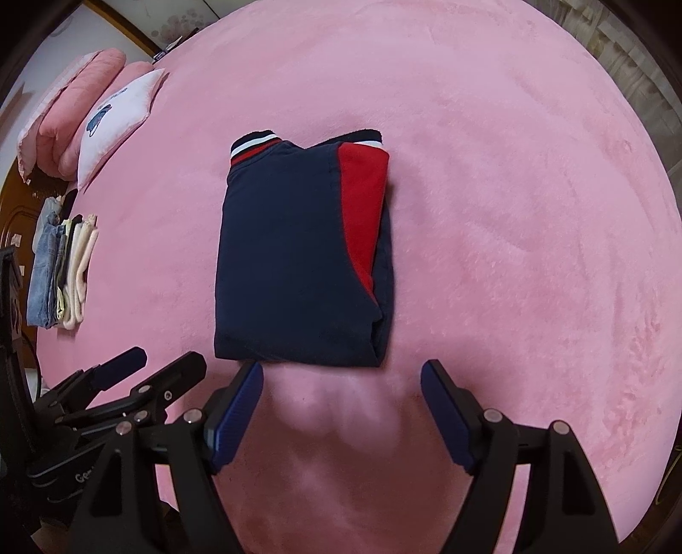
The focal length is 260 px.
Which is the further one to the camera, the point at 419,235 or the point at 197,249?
the point at 197,249

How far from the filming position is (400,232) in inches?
8.31

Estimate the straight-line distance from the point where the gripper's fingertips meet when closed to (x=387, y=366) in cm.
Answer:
7.9

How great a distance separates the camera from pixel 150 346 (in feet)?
0.94

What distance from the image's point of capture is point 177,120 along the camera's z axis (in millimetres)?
390

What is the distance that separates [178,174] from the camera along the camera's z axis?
0.33 meters

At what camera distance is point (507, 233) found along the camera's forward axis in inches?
7.17

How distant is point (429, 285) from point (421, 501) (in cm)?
19.0

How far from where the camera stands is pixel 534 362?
163 millimetres

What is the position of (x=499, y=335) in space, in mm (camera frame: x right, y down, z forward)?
(123, 33, 176)

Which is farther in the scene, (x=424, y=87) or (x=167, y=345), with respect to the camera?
(x=167, y=345)

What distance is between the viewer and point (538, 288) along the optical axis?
0.17 metres

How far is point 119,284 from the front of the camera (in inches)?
13.52

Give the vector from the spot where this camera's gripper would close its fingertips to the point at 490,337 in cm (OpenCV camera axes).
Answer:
(11.5, -0.2, 4.9)

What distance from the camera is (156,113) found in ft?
1.51

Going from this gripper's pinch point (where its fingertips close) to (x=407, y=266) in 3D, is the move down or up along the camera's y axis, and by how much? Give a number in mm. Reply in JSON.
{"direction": "up", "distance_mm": 58}

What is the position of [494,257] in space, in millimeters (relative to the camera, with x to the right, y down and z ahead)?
(123, -29, 184)

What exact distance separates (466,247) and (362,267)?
8.7cm

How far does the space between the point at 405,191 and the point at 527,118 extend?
182 mm

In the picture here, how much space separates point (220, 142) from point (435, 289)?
0.36 m

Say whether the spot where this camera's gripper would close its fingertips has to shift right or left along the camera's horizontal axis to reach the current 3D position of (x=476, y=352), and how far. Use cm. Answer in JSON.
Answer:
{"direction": "right", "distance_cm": 10.3}

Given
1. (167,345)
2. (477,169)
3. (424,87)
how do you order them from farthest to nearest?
(167,345) → (424,87) → (477,169)

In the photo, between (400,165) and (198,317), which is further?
(198,317)

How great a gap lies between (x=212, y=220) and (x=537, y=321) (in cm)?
35.5

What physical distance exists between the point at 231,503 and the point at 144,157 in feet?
2.20

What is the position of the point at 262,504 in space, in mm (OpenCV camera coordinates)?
(-86, 227, 203)

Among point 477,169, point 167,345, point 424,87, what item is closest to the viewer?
point 477,169
